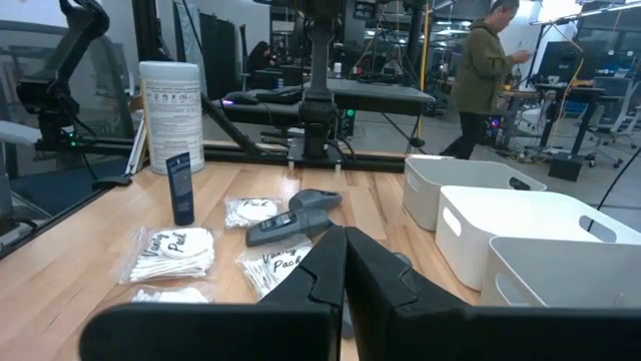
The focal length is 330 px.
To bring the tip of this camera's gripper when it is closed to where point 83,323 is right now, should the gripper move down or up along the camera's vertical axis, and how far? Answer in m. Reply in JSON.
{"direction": "down", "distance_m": 0.107}

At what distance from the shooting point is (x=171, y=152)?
2.056ft

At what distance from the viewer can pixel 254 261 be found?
0.375 metres

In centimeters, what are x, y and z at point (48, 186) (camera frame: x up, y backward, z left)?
(-1.2, -122.3, 102.7)

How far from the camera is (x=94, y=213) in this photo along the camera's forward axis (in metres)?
0.479

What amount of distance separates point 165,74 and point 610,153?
17.068 ft

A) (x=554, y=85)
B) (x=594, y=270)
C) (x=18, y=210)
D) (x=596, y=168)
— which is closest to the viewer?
(x=594, y=270)

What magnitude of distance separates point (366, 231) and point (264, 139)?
544mm

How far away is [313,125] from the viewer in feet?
2.387

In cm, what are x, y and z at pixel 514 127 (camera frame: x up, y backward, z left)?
(74.7, -437.5, -267.6)

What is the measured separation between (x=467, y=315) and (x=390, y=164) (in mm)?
743

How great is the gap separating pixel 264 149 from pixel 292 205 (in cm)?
31.9

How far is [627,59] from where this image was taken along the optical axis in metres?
3.749

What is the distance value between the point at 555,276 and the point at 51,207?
1400 mm

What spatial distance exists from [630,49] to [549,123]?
1.226 metres

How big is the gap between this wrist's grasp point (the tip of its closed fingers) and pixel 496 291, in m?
0.262

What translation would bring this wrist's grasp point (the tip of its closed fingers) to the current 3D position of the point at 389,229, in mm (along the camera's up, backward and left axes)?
(-53, -388, -99)

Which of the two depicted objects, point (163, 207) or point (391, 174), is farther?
point (391, 174)

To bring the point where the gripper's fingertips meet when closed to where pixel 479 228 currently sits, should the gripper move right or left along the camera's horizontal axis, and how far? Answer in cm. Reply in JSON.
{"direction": "right", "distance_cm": 16.1}

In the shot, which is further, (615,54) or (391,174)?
(615,54)

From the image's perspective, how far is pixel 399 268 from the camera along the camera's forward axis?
7.3cm

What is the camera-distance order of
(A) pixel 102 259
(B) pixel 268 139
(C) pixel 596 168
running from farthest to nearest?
(C) pixel 596 168
(B) pixel 268 139
(A) pixel 102 259

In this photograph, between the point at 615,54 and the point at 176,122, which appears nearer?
the point at 176,122

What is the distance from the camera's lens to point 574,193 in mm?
3203

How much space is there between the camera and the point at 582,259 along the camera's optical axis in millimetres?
331

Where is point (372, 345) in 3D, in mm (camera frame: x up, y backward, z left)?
(-36, -71, -12)

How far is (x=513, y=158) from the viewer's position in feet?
13.391
